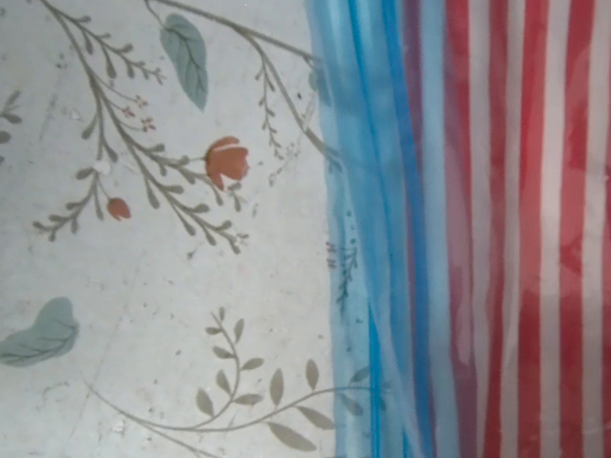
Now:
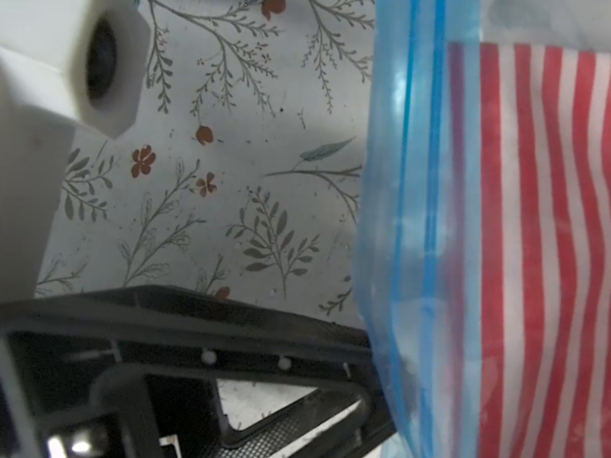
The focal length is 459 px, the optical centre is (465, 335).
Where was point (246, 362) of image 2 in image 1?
moved
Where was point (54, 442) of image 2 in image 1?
out of view
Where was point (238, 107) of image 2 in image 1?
out of view
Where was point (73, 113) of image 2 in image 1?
moved
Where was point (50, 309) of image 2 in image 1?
moved
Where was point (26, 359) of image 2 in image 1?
moved
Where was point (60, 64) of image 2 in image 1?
out of view
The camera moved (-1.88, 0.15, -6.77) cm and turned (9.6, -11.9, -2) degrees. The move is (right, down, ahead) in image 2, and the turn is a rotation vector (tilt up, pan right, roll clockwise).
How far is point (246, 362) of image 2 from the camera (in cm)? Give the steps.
Same point in image 1: it moved, so can't triangulate
Depth by eye ~ 10.8 cm
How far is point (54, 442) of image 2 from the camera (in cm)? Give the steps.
Same point in image 1: out of view, so can't triangulate
Depth by eye ~ 8.0 cm
